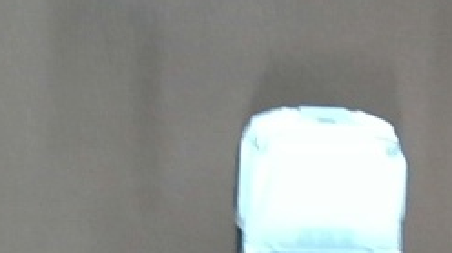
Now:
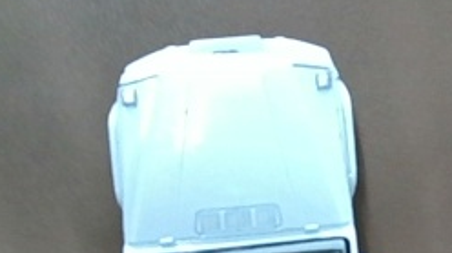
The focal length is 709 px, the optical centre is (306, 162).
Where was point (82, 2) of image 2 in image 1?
[271, 68]
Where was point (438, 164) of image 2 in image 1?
out of view
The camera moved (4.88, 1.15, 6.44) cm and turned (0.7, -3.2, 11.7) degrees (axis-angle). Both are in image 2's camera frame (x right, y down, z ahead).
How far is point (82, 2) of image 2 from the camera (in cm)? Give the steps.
In image 1: (271, 68)
Lens distortion: small
With the camera's turn undone = (271, 68) rotated by (-0.7, 3.2, -11.7) degrees = (293, 82)
Disparity in x = 293 − 82 = 211 px
Pixels from centre = 293 − 306 = -13 px
Depth = (focal length × move right − pixels from centre × move ahead) ÷ disparity = (709 × 4.88 − (-13) × 6.44) ÷ 211 = (3459.92 − (-83.72)) ÷ 211 = 3543.64 ÷ 211 = 16.8 cm
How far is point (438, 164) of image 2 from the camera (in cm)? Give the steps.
In image 1: out of view, so can't triangulate
Depth ≈ 17.7 cm
